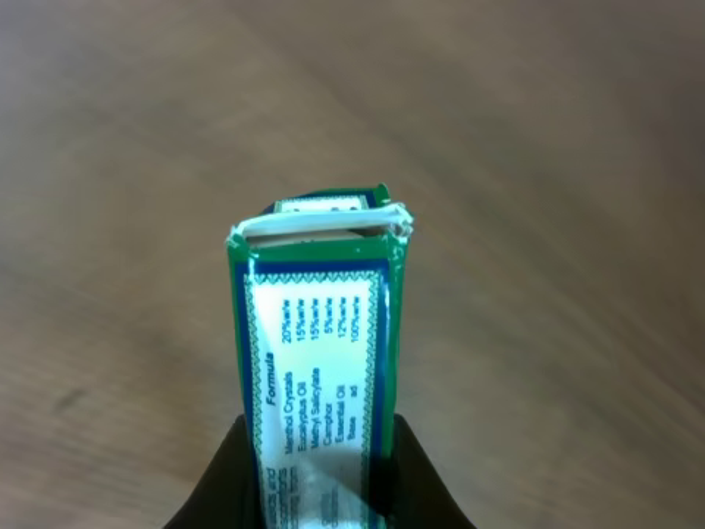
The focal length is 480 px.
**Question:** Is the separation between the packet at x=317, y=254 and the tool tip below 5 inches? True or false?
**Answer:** True

